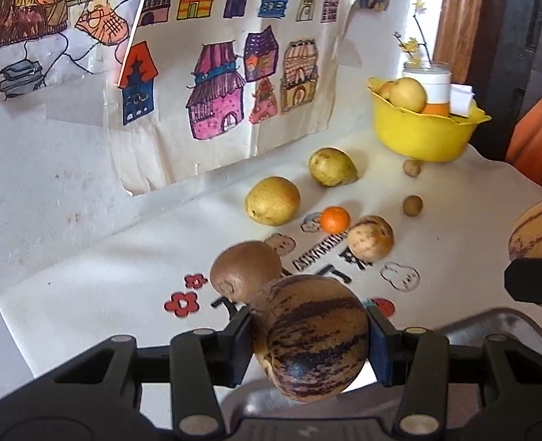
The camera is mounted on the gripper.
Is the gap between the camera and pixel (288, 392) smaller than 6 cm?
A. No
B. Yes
A
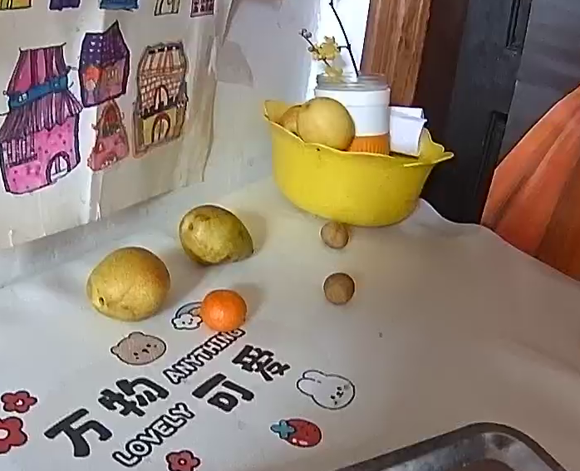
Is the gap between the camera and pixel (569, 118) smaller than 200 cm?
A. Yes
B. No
A
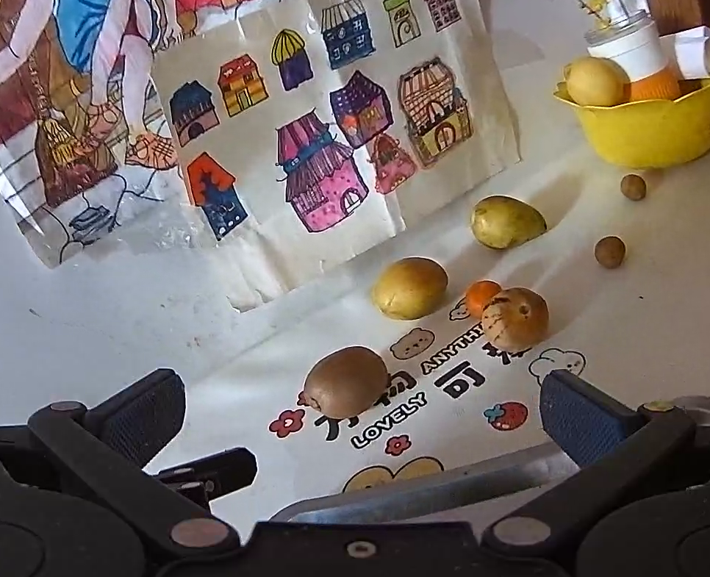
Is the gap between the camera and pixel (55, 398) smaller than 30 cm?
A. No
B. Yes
A
